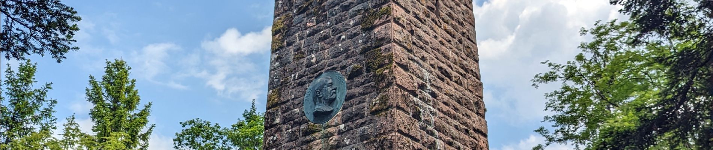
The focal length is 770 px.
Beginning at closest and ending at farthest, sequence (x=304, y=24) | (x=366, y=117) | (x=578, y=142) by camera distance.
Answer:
(x=366, y=117)
(x=304, y=24)
(x=578, y=142)

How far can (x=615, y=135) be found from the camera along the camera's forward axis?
31.3 feet

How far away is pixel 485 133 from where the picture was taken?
325 inches

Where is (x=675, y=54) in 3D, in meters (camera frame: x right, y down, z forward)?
(3.81, -0.24, 9.14)

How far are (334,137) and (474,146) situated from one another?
1609mm

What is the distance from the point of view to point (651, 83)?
1314 cm

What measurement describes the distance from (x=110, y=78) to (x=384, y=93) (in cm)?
1692

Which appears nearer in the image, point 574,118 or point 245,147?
point 574,118

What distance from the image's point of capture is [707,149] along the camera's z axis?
848 centimetres

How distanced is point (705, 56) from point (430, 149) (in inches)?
140

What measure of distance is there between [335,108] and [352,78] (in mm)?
333

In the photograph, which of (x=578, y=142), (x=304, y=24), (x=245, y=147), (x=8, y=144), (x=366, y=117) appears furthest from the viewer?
(x=245, y=147)

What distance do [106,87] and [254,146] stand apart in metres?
4.54

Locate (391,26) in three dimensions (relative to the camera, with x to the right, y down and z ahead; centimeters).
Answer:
(34, -47, 748)

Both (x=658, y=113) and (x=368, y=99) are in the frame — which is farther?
(x=658, y=113)

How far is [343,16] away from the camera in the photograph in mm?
8047

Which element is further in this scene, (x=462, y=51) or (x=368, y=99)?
(x=462, y=51)

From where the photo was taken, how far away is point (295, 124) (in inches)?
303

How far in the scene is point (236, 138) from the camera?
21719mm

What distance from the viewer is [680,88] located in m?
8.63

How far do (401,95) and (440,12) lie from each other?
1.82 meters

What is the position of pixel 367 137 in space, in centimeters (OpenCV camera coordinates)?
(10, 57, 693)

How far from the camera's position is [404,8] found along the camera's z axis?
788cm
